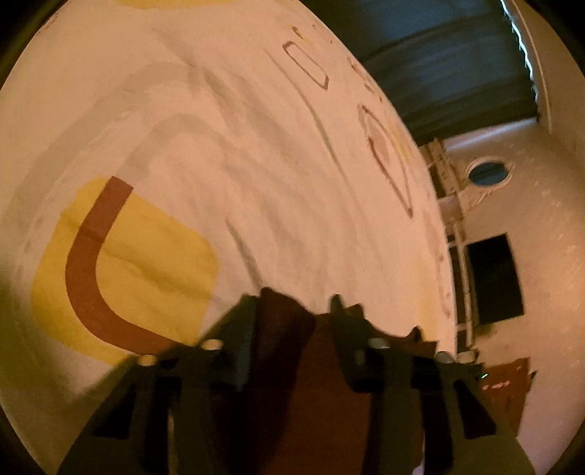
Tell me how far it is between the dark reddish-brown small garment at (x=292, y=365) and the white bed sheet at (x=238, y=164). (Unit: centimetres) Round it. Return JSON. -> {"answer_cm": 11}
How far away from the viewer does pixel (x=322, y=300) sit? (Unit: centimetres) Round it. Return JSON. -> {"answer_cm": 14}
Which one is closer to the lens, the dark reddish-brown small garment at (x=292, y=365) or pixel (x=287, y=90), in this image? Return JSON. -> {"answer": "dark reddish-brown small garment at (x=292, y=365)"}
